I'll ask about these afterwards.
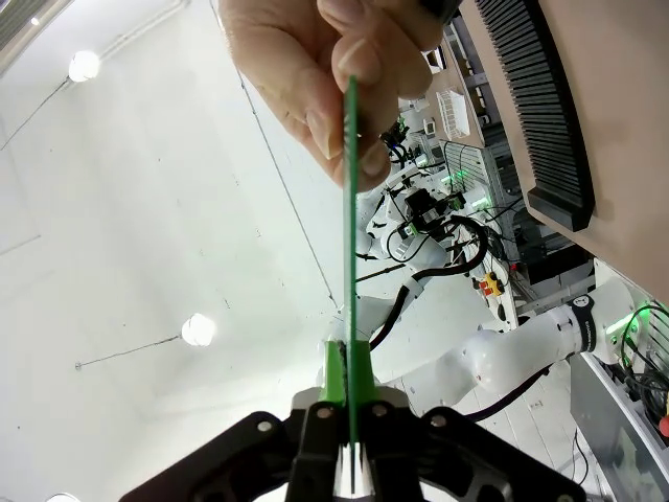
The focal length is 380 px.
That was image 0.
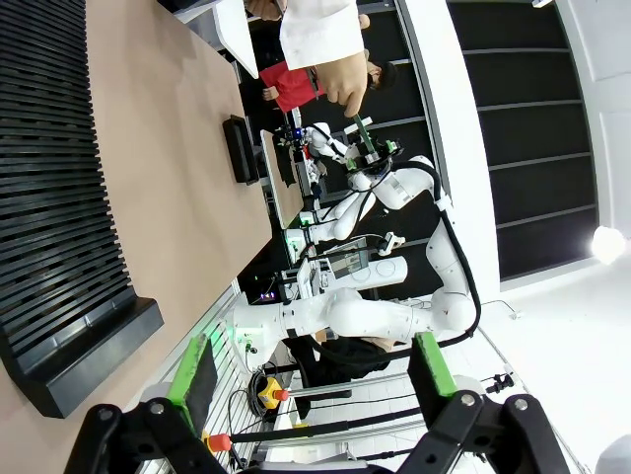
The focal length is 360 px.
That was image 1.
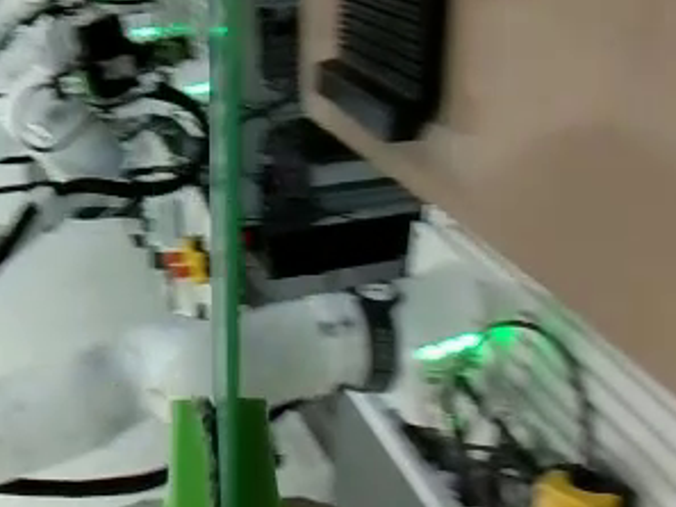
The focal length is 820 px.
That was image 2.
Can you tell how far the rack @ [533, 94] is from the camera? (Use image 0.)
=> 0.50 meters
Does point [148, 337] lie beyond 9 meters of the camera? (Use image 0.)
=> No
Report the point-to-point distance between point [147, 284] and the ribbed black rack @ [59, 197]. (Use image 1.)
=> 0.18 meters
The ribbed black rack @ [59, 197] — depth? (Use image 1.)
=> 0.26 meters
